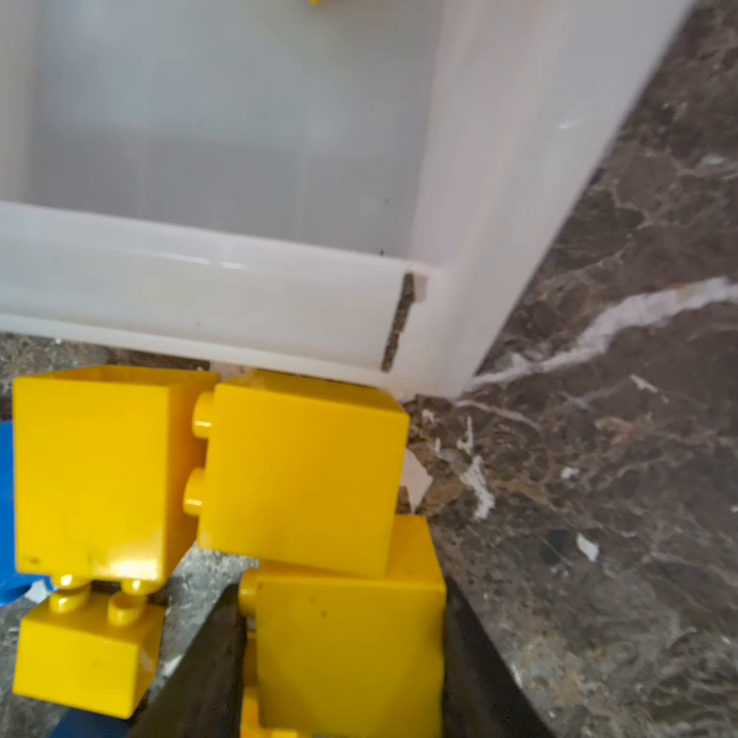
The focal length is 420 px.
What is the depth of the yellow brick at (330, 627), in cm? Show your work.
True size ≈ 3.7 cm
Edge pixels: (254, 627), (443, 627)
Apparent size = 443 - 254 = 189 px
Distance = focal length · true size / apparent size = 420 · 3.7 / 189 = 8.2 cm
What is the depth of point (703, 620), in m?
0.113
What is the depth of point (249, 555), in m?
0.083
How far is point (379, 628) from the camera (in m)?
0.082
